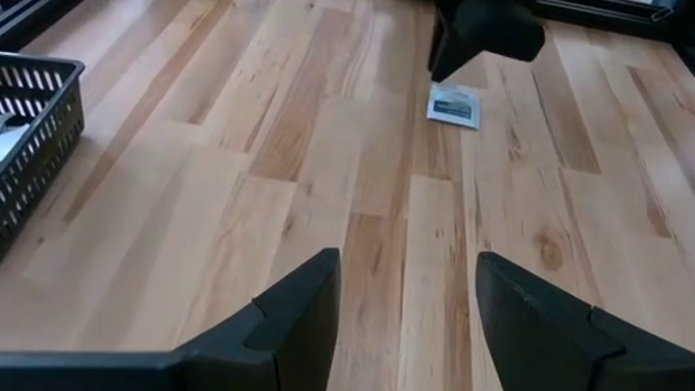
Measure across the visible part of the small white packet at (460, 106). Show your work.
Physical span: about 5.1 cm
Edge pixels: (429, 99), (478, 110)
Span in the image = sqrt((478 - 429)^2 + (110 - 99)^2) = 50 px
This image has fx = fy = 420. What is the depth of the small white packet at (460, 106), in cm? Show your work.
Distance from the camera = focal length * physical span / span in the image = 420 * 5.1 / 50 = 42.8 cm
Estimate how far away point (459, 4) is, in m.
0.310
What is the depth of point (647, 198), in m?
0.375
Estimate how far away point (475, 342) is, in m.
0.264
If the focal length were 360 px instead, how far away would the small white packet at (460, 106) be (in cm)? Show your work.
Distance from the camera = focal length * physical span / span in the image = 360 * 5.1 / 50 = 36.7 cm
